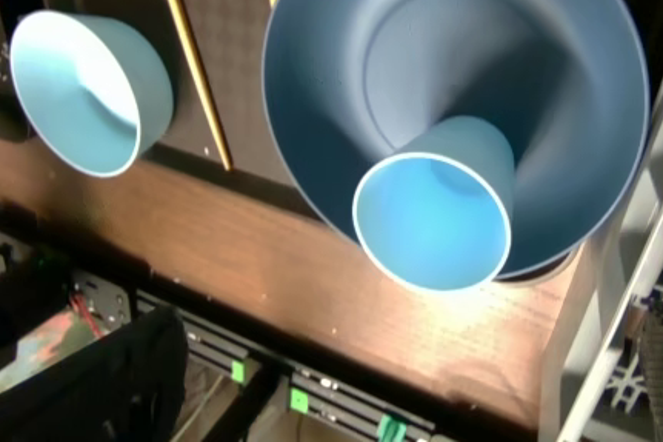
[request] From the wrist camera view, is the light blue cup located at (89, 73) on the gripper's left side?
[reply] Yes
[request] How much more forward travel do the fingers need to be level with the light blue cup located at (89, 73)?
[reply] 30.9 centimeters
